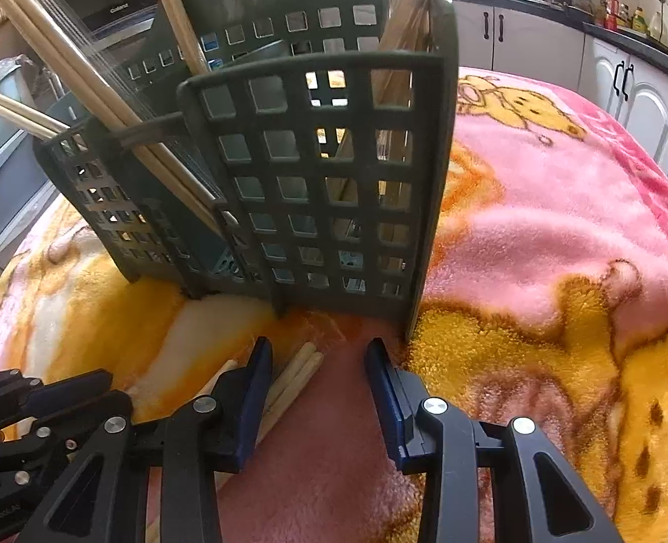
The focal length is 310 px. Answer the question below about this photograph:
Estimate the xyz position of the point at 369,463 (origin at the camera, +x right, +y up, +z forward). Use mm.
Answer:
(14, -68, 93)

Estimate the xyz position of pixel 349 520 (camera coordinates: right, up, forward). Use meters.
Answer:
(0.007, -0.086, 0.080)

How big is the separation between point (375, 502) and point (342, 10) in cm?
18.3

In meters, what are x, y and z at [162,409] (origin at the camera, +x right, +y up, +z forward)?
(-0.076, -0.062, 0.112)

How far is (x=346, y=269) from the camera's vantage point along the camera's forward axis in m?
0.107

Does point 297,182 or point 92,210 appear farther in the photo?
point 92,210

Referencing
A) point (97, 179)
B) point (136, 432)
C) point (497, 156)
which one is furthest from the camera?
point (497, 156)

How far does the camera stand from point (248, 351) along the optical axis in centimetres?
12.7

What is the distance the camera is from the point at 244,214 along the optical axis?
0.095 meters

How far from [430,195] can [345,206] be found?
0.93 inches

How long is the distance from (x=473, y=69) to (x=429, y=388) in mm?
486

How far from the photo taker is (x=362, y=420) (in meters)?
0.104

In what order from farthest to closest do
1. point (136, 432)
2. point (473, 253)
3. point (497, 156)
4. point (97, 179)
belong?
point (497, 156)
point (473, 253)
point (97, 179)
point (136, 432)

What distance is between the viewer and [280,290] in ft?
0.426

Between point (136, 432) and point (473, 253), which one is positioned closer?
point (136, 432)

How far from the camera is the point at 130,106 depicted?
0.259 ft

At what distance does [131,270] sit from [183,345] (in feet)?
0.221

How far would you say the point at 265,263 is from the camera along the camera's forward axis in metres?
0.115

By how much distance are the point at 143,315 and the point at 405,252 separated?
5.61 inches

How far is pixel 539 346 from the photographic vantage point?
10.8cm

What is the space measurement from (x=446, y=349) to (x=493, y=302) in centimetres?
3.3

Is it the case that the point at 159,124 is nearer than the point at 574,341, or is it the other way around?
the point at 159,124

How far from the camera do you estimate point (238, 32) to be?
0.102 meters
